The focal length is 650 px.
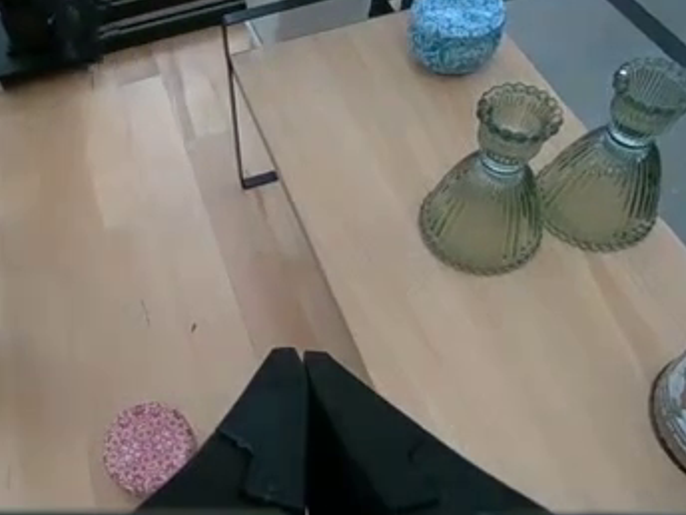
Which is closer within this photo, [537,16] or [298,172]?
[298,172]

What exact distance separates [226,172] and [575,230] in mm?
331

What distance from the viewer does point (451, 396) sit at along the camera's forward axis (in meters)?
0.333

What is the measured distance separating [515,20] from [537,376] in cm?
196.7

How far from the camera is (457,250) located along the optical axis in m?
0.374

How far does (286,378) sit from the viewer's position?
0.299 ft

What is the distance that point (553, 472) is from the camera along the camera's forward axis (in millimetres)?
313

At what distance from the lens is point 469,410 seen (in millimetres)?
329

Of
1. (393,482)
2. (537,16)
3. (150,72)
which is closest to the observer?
(393,482)

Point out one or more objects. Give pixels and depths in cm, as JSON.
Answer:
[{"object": "blue holder", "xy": [457, 24], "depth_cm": 44.1}]

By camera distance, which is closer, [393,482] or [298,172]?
[393,482]

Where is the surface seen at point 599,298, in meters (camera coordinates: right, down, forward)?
(0.135, 0.022, 0.370)

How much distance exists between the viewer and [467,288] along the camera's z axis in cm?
37.0

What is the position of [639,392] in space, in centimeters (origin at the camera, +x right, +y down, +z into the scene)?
(14.2, 6.6, 33.9)

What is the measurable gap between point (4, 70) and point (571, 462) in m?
0.636

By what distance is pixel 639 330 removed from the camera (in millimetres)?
359

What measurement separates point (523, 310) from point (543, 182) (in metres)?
0.076

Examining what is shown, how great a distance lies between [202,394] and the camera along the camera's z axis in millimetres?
477
